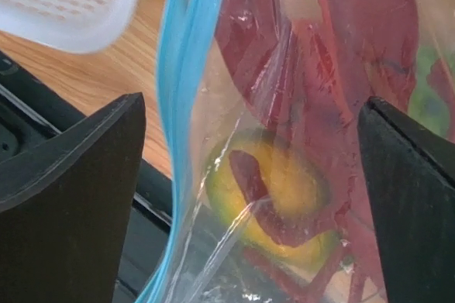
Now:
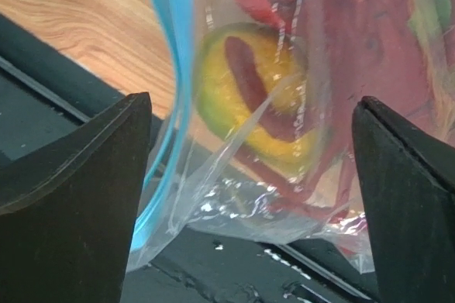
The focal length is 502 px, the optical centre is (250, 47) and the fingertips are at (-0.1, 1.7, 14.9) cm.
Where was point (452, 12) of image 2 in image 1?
[451, 121]
